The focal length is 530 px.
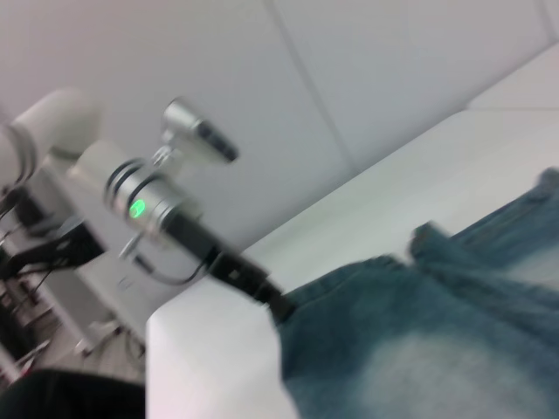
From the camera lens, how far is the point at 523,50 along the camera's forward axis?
2.915 ft

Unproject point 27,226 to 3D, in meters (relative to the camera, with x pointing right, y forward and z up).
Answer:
(-0.957, 1.983, -0.058)

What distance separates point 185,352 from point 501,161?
1.419ft

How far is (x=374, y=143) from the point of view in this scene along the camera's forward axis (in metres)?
0.865

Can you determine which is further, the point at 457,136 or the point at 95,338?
the point at 95,338

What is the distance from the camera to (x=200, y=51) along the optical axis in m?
0.749

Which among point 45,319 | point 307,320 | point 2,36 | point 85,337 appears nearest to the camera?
point 307,320

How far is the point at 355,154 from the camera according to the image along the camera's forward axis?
0.862 meters

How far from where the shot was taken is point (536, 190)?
0.502m

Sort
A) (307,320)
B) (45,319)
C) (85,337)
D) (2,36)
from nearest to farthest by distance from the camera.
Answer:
(307,320) → (2,36) → (85,337) → (45,319)

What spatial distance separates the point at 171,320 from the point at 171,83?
1.100 feet

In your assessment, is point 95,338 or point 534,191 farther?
point 95,338

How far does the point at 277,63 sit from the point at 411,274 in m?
0.446

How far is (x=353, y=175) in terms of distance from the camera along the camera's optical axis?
872 millimetres

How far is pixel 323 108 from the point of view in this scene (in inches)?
32.44

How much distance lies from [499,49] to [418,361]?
670mm

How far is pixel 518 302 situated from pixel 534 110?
414 millimetres

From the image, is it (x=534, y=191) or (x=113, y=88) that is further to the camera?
(x=113, y=88)

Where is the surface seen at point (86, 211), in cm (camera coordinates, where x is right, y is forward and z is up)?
(-29.2, 78.1, -0.1)

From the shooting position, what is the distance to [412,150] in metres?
0.818

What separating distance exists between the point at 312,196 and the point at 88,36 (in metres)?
0.400

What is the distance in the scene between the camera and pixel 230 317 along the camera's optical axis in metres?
0.648

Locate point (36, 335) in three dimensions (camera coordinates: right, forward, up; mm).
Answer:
(-1697, 3644, -853)
